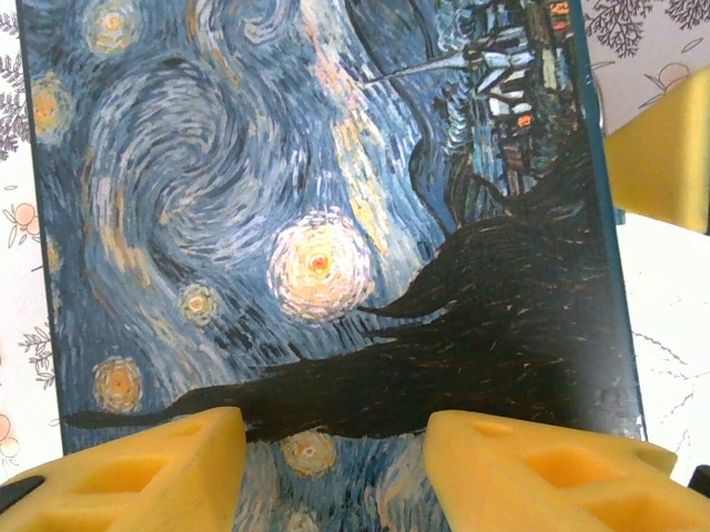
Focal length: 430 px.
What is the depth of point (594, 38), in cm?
15.6
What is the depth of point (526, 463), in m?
0.068
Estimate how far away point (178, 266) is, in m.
0.097
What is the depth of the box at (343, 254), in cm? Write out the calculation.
Actual size ~ 12.6 cm
Edges: (49, 283), (613, 228)
Apparent size = sqrt((613 - 49)**2 + (283 - 228)**2) = 567 px
Distance = focal length * actual size / apparent size = 430 * 12.6 / 567 = 9.6 cm
